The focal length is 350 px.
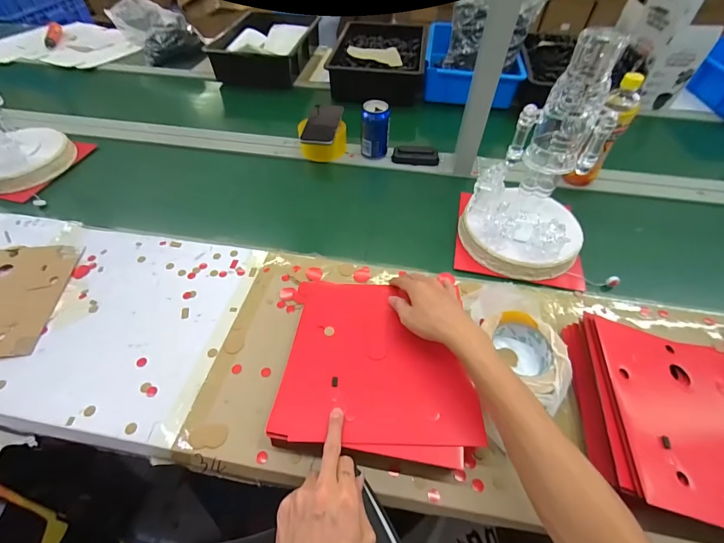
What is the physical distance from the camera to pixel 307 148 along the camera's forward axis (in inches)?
32.94

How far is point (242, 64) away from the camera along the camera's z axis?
1052 mm

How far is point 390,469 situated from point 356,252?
584 millimetres

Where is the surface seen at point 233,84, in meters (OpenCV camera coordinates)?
(-0.406, -0.591, 1.099)

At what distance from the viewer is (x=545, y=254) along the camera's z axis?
57.5 cm

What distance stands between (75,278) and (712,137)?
66.23 inches

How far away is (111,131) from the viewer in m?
0.88

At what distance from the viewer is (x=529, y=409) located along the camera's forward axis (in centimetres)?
32.9

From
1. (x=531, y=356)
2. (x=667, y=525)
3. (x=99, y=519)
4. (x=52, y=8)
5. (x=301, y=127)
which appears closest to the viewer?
(x=667, y=525)

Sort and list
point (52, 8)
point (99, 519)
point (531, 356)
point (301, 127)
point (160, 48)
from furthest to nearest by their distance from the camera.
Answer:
point (52, 8)
point (160, 48)
point (99, 519)
point (301, 127)
point (531, 356)

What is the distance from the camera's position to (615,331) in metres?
0.48

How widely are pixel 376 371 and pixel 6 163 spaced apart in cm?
92.4

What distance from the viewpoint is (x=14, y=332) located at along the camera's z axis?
52.7cm

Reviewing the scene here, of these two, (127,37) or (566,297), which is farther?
(127,37)

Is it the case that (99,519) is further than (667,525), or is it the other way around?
(99,519)

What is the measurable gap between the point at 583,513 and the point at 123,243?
76.9 cm

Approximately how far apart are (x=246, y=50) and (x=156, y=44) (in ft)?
1.27

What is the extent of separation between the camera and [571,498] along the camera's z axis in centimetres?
29.2

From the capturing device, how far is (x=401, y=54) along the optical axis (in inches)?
42.28

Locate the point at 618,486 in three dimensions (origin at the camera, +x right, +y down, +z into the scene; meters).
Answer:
(0.258, 0.217, 0.350)

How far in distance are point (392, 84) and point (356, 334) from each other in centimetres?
84.7

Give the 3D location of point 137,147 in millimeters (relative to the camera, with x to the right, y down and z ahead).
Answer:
(-611, -338, 945)

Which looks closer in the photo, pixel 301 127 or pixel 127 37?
pixel 301 127
